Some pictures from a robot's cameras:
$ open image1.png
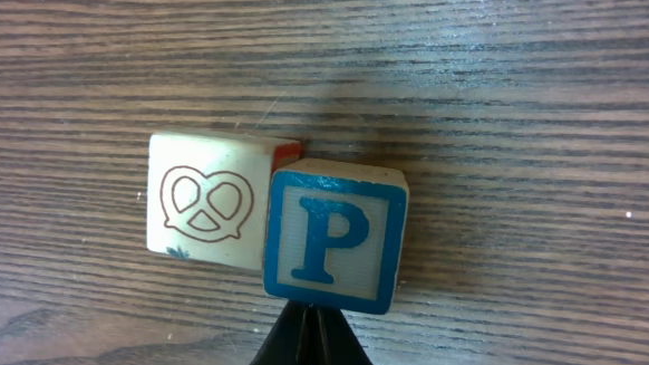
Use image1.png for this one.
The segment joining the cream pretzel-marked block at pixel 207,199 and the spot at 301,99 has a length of 4.2 cm.
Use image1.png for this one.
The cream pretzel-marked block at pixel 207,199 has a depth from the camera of 8.2 cm.
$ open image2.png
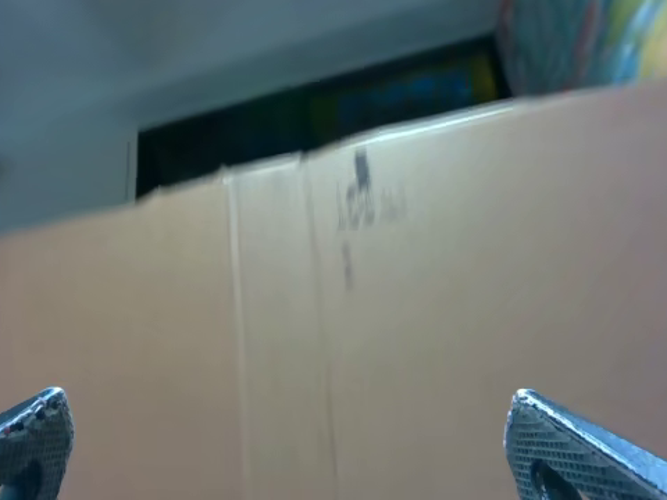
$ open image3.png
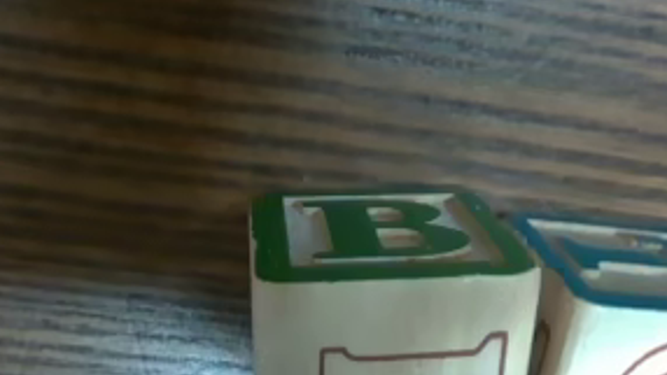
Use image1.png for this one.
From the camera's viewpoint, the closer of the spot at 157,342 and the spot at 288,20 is the spot at 288,20.
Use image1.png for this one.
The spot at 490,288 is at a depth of 10.5 cm.
